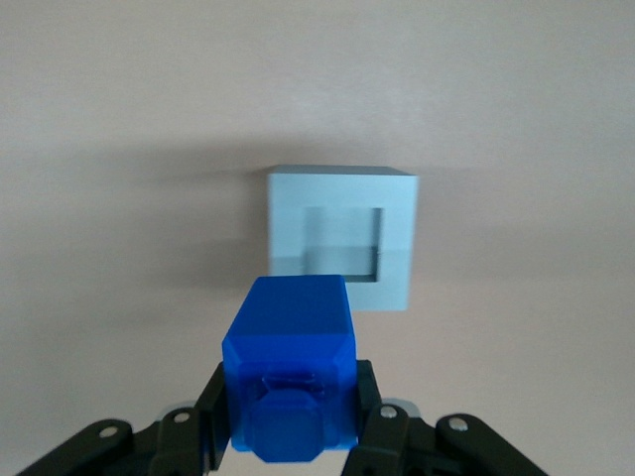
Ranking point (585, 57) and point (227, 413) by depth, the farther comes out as point (585, 57).
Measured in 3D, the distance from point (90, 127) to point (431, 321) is 12.9 inches.
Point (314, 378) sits 5.1 inches from the camera.
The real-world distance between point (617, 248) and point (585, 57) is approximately 6.7 inches.
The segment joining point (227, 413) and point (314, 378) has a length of 1.3 inches.
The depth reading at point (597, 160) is 12.9 inches.
